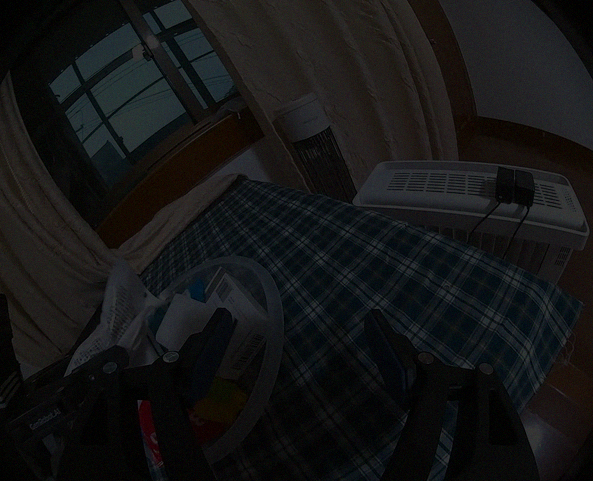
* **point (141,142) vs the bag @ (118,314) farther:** point (141,142)
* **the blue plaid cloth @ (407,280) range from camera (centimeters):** 15.7
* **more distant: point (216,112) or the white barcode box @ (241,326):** point (216,112)
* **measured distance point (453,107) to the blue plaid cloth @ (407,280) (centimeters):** 189.5
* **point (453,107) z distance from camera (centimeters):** 117.5
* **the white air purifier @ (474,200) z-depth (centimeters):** 32.6
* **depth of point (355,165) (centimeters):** 74.8
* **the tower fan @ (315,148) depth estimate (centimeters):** 54.7
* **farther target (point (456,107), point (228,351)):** point (456,107)
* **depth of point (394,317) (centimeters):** 14.3
